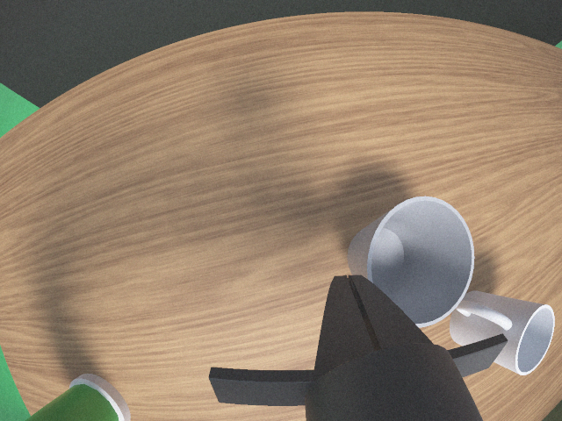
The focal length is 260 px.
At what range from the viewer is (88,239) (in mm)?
243

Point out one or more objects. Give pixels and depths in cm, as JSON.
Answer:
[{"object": "cup", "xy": [417, 258], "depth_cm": 22.4}, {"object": "mug", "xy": [512, 329], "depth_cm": 15.0}]

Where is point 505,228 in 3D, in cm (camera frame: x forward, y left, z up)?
(25.8, -29.7, -2.4)

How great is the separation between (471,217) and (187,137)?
34.0 centimetres

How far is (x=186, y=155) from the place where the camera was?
256mm

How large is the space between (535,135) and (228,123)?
48.1 centimetres

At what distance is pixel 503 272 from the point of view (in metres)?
0.251

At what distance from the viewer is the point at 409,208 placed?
0.180 metres

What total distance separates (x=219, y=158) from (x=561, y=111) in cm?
67.0

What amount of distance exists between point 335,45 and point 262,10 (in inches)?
11.67

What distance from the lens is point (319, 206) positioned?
25.4 cm

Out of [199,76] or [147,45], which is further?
[147,45]

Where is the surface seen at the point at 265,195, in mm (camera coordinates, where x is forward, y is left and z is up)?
(254, 15, 15)

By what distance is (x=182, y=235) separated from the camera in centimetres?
24.7

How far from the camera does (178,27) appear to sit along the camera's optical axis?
426mm

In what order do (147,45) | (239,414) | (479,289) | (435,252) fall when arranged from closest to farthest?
(435,252)
(239,414)
(479,289)
(147,45)

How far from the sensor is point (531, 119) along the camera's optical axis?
28.1 centimetres

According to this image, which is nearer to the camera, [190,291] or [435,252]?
[435,252]
